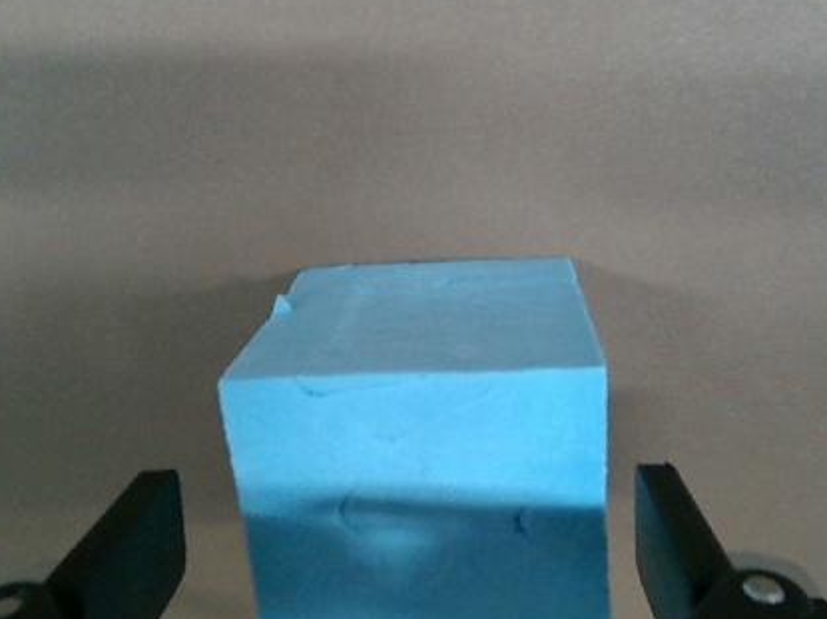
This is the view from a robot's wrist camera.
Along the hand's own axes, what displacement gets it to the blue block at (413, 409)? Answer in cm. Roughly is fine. right 0 centimeters, up 3 centimeters, back 4 centimeters
